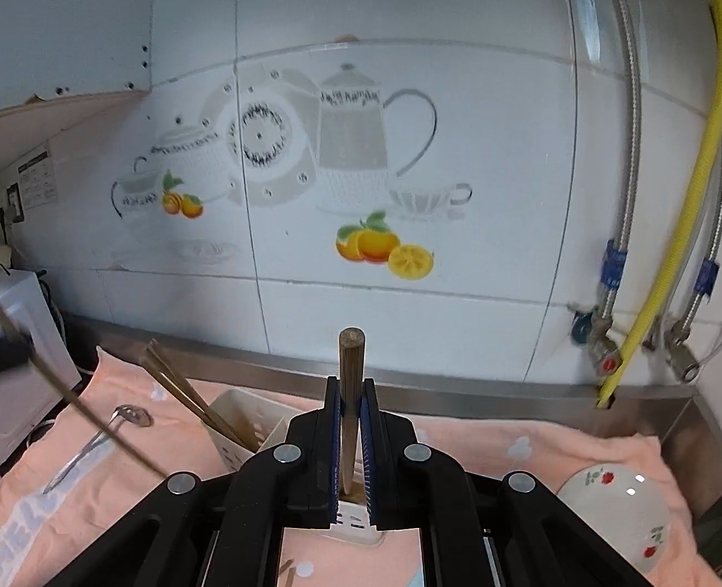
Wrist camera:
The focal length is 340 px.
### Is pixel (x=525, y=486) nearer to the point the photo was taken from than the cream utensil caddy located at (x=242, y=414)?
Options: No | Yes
Yes

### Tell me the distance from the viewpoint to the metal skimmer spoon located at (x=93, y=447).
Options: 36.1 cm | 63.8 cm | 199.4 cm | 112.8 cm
36.1 cm

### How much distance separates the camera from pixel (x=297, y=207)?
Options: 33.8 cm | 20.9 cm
33.8 cm

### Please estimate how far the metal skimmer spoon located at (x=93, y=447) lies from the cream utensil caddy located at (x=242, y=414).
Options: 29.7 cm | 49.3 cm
29.7 cm

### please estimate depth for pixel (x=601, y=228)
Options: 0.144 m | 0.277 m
0.277 m

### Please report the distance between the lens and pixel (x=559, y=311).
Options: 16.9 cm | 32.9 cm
32.9 cm

